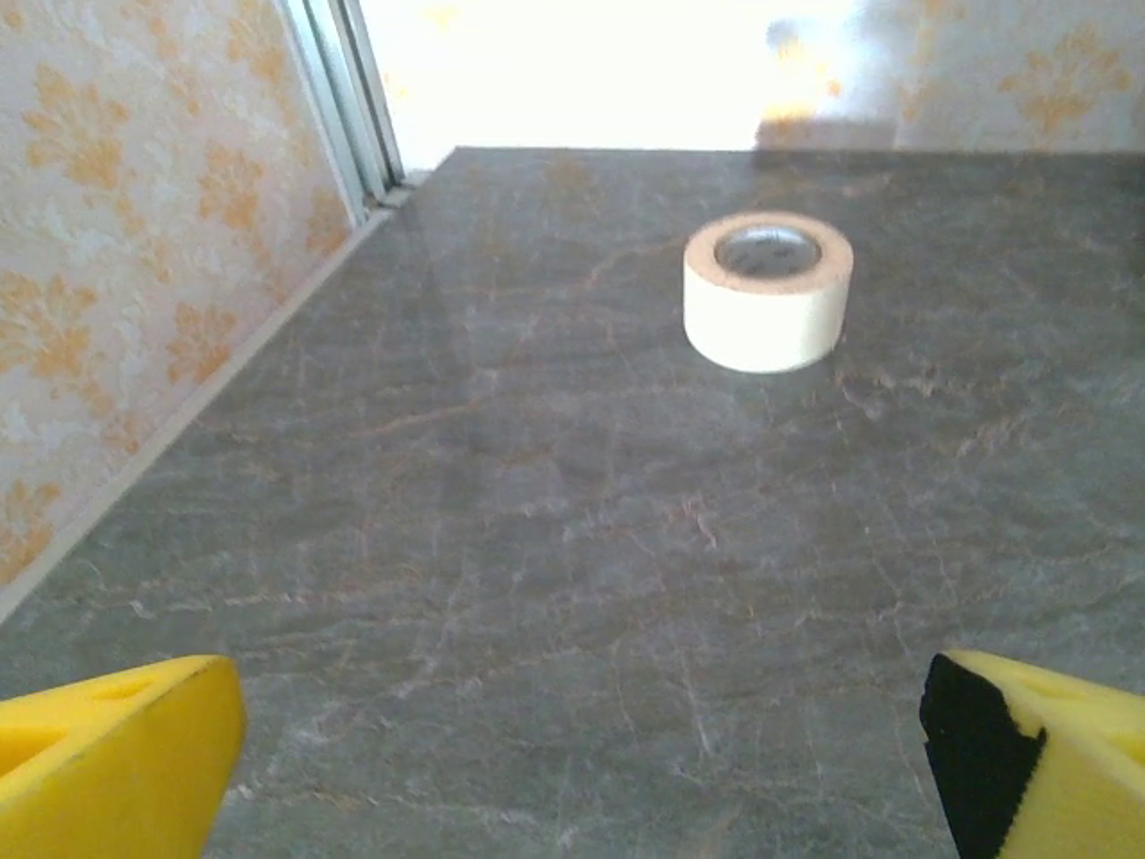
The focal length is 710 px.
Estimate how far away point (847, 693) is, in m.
0.189
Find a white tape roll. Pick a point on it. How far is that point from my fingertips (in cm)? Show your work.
Where the fingertips would meet: pixel (572, 691), depth ≈ 9.4 cm
White tape roll: pixel (770, 290), depth ≈ 26.7 cm
Forward = object depth − fingertip depth = 26.7 − 9.4 = 17.3 cm
Right of the fingertips ≈ 7.7 cm
Down from the fingertips ≈ -8.8 cm
Total distance = √(forward² + right² + down²) = √(17.3² + 7.7² + (-8.8)²) = 20.9 cm
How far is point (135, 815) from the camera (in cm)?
7.5
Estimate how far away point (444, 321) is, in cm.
34.1
